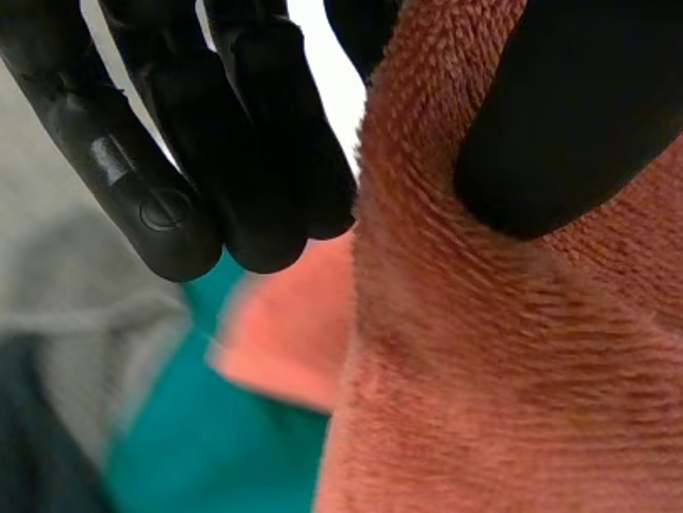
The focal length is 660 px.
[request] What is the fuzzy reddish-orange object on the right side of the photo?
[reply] It looks like a piece of soft, towel-like cloth.
[request] camera to point (x=211, y=490) distance pls
Measure in inches.
[reply] It's roughly 10.6 in from the lens.
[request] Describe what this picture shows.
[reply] A black robotic hand holds a fuzzy reddish-orange cloth, with blurry teal, grey and dark areas behind it.
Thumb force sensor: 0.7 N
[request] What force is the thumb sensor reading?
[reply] 0.7 N
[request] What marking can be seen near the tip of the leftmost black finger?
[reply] A small circle
